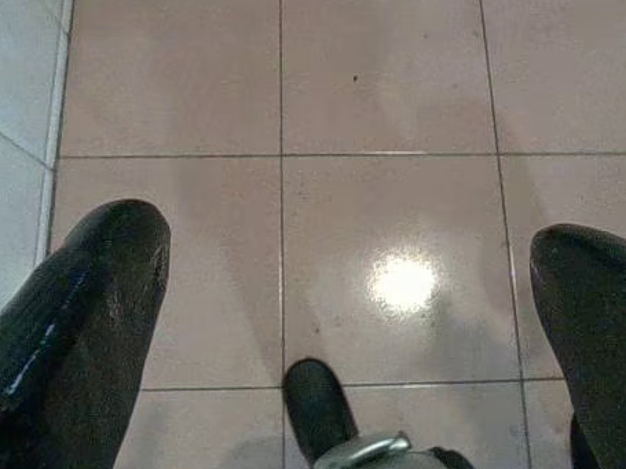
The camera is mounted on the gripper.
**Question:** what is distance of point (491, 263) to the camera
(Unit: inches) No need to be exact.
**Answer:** 27

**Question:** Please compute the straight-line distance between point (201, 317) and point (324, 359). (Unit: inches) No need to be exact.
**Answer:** 6

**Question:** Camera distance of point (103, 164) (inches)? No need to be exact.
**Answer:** 27

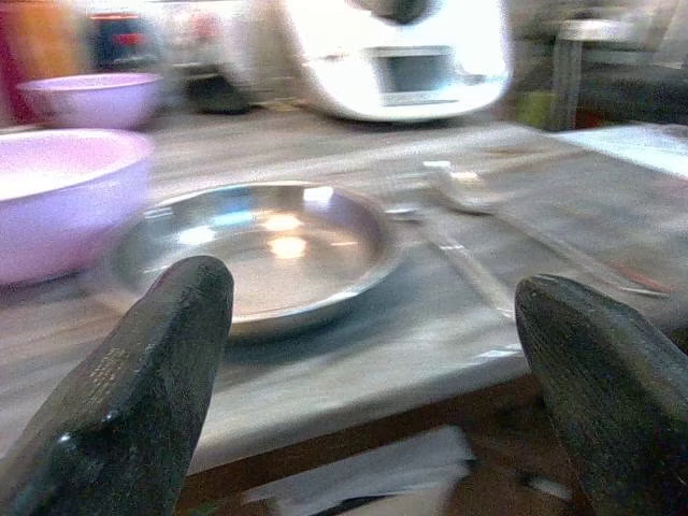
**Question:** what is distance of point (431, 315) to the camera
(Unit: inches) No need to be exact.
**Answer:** 9

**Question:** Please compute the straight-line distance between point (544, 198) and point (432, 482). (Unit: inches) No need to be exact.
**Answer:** 21

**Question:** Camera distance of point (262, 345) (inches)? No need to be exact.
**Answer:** 8

